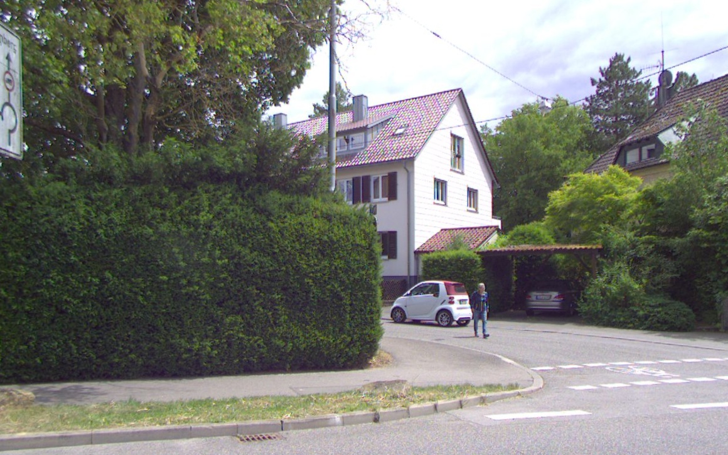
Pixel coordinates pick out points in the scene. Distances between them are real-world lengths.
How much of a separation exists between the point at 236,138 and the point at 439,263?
48.7ft

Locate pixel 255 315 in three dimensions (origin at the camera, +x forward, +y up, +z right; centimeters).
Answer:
(1084, -152, -194)

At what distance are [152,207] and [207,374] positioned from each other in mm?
2905

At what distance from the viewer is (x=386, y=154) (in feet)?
104

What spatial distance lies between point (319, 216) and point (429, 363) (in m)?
3.45

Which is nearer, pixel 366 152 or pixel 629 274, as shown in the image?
pixel 629 274

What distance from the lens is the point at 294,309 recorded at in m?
11.2

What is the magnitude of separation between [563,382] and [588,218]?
1642 centimetres

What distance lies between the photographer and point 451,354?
13327mm

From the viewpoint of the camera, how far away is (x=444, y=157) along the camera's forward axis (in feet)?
114

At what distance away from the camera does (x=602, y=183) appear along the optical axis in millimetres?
25842

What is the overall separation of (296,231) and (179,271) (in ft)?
7.41

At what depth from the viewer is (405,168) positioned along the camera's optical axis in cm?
3139

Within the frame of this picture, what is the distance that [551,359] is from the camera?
1334 centimetres

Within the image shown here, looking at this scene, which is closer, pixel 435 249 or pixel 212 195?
pixel 212 195

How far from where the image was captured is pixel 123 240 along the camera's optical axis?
33.1 ft

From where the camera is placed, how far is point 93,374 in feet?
32.2

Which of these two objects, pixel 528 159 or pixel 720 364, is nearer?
pixel 720 364

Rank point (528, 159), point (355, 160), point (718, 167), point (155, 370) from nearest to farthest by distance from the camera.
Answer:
point (155, 370), point (718, 167), point (355, 160), point (528, 159)

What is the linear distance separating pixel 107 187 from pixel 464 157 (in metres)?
28.7

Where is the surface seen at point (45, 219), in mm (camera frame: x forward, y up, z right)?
(9625, 139, -5165)

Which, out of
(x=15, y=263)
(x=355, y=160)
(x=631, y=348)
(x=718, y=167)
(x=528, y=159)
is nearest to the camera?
(x=15, y=263)

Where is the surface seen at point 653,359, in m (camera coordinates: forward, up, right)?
(13.61, -2.72, 6.10)
